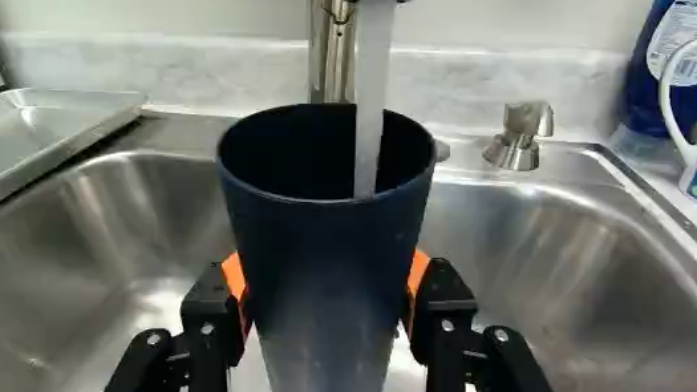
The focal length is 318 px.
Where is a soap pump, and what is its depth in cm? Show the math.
Pixel: (514, 138)
Edge pixels: (505, 170), (534, 101)
Span in the image = √((534 - 505)² + (170 - 101)²) = 75 px
Actual span ≈ 7.1 cm
Distance = focal length × actual span / span in the image = 318 × 7.1 / 75 = 30.1 cm
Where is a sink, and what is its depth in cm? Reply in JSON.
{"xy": [7, 324], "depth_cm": 27.9}
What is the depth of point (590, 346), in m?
0.279
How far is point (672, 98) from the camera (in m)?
0.288
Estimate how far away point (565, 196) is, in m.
0.289
